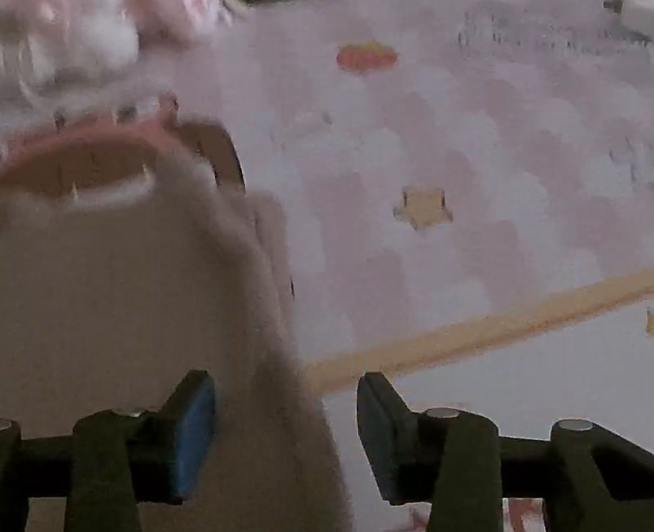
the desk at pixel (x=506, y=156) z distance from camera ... 28 cm.
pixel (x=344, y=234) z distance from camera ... 25 cm.
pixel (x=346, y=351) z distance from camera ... 21 cm.
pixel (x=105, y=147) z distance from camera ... 31 cm.
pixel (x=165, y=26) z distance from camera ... 36 cm.
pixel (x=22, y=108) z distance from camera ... 35 cm.
